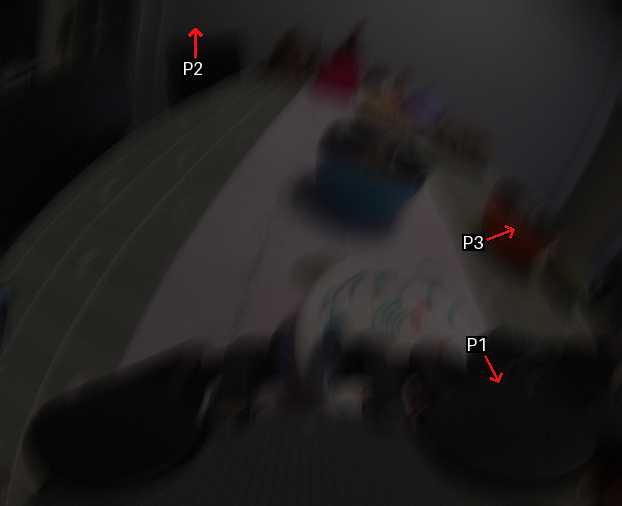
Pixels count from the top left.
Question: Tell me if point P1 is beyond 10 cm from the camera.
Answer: no

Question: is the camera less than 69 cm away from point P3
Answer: yes

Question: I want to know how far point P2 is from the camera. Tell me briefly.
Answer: 82.2 cm, roughly.

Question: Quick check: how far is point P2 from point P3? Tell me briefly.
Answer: Close to 126.5 cm.

